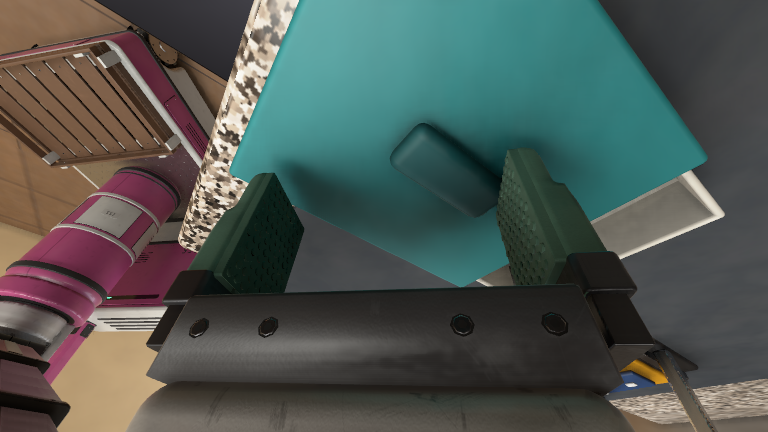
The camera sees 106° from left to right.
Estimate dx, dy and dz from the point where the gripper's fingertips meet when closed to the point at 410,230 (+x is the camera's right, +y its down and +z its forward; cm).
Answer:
(1.2, 1.8, 3.4)

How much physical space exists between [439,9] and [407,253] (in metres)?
0.13

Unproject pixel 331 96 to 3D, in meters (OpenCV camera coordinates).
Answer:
(-0.020, -0.046, 0.112)

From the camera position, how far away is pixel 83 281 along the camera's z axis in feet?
2.69

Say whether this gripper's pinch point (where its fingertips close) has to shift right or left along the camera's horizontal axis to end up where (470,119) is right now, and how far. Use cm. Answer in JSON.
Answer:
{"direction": "right", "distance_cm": 3.1}

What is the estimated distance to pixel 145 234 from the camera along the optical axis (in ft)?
3.33

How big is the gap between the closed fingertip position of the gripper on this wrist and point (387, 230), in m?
0.04

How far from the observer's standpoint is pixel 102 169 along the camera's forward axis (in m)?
1.13

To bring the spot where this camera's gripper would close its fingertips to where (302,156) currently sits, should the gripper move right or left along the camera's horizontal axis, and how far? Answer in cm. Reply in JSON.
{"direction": "left", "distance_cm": 4.0}

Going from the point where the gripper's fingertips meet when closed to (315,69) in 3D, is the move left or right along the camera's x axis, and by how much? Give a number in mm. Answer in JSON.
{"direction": "left", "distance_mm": 28}

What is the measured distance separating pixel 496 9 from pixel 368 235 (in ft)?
0.39

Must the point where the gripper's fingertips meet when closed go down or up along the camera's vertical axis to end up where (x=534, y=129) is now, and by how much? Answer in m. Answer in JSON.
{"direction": "up", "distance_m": 0.025}

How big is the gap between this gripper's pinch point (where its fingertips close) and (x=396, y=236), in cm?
4.4

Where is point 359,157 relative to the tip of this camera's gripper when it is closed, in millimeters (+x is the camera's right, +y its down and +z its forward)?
(-14, -17, 0)

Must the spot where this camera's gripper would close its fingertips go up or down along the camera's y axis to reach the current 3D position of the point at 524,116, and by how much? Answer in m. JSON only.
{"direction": "up", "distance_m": 0.029}

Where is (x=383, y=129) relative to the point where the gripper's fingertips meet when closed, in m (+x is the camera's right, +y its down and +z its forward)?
(-0.003, -0.027, -0.011)

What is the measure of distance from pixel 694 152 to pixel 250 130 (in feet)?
0.61

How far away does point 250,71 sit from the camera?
153mm

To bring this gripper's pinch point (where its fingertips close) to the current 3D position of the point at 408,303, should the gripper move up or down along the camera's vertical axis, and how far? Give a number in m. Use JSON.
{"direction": "down", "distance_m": 0.029}

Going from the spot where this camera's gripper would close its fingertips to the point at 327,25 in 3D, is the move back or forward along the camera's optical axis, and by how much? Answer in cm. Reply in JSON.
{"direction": "back", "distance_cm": 3.6}
